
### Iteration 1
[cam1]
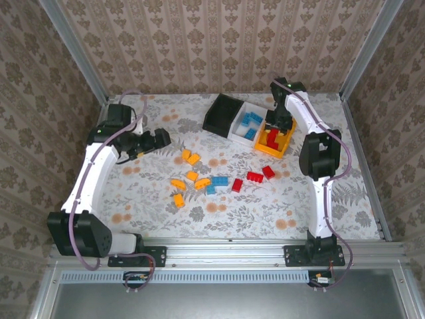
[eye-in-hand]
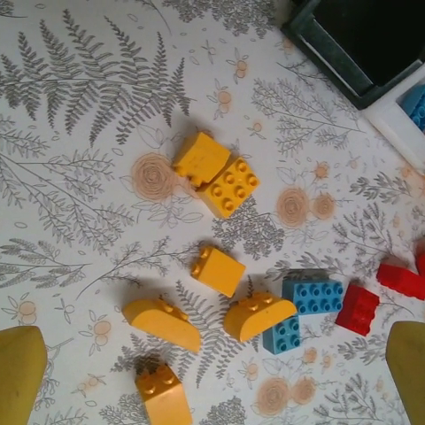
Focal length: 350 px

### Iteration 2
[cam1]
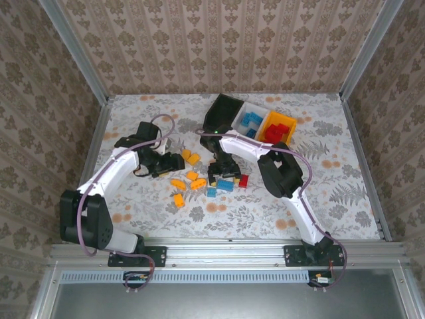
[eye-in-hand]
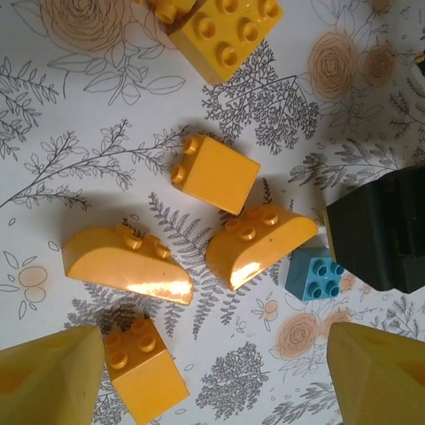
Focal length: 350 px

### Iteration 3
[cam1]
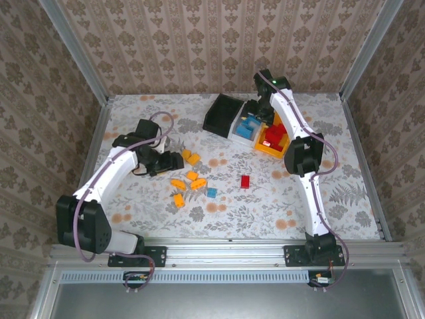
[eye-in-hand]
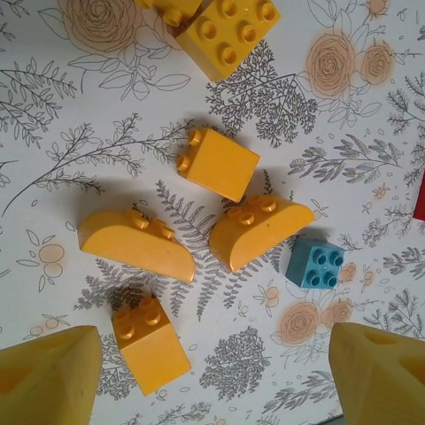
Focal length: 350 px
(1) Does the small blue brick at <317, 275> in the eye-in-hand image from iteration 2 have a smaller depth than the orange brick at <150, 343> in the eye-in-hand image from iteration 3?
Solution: no
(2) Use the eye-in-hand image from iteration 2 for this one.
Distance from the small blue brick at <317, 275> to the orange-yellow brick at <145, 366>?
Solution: 0.122m
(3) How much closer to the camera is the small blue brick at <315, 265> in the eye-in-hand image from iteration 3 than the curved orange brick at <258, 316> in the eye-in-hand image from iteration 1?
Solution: 0.058m
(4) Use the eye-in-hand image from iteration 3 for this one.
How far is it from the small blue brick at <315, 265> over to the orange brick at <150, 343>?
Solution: 0.125m
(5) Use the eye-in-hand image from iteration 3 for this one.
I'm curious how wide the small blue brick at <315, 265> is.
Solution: 0.037m
